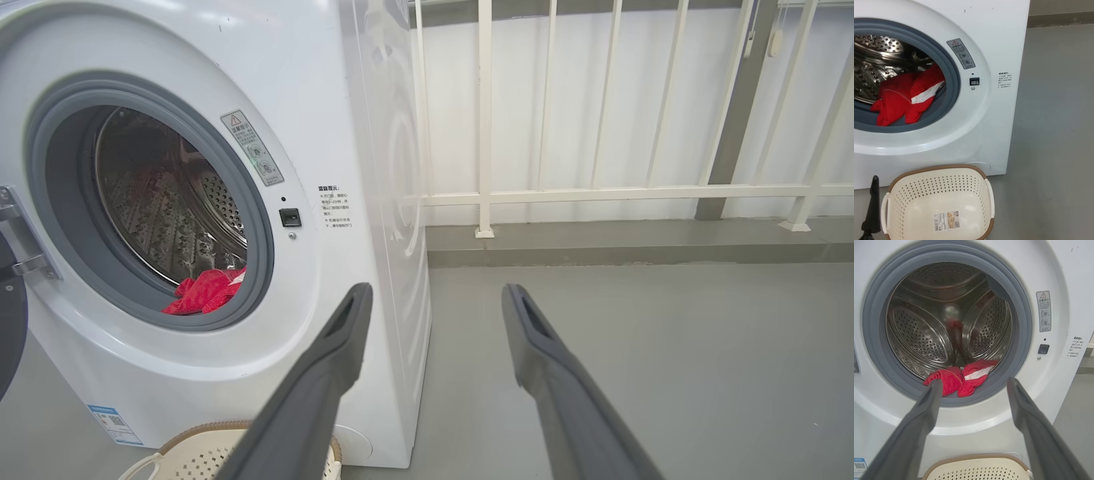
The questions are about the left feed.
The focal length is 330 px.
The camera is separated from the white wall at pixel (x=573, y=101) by 115 cm.
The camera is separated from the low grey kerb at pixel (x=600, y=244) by 119 cm.
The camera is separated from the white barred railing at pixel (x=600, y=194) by 123 cm.
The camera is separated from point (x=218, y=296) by 48 cm.
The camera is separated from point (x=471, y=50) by 112 cm.
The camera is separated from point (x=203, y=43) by 29 cm.
